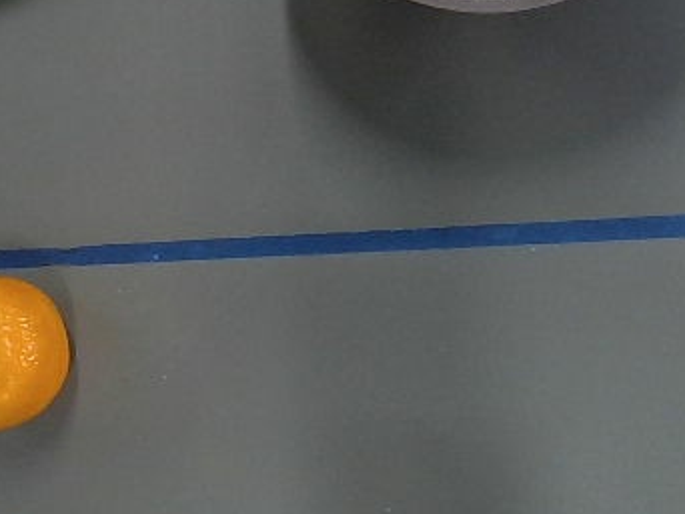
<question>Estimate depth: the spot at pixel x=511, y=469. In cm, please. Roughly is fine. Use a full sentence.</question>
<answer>The distance from the camera to the spot at pixel x=511, y=469 is 42 cm.</answer>
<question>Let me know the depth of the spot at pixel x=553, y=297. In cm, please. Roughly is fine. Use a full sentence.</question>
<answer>Looking through the camera, the spot at pixel x=553, y=297 is about 42 cm away.</answer>
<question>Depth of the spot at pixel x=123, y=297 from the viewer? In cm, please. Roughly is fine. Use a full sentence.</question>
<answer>The spot at pixel x=123, y=297 appears at a camera distance of 46 cm.</answer>
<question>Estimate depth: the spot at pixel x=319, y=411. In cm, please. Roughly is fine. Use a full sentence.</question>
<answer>The depth of the spot at pixel x=319, y=411 is 44 cm.</answer>
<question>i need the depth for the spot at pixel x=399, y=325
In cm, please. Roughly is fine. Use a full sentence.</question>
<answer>The range from the camera to the spot at pixel x=399, y=325 is 43 cm.</answer>
